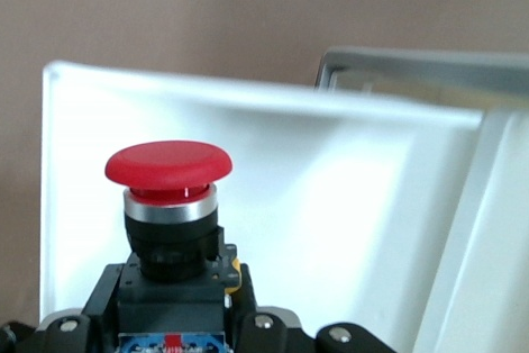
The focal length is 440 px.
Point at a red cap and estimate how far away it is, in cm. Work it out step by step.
Pixel: (169, 165)
Edge pixels: (105, 169), (231, 169)
Apparent size = 231 − 105 = 126 px
Real size ≈ 3.9 cm
Distance = focal length × real size / apparent size = 440 × 3.9 / 126 = 13.6 cm
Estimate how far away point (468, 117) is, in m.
0.213
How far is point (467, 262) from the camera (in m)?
0.265
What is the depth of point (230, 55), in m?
0.362
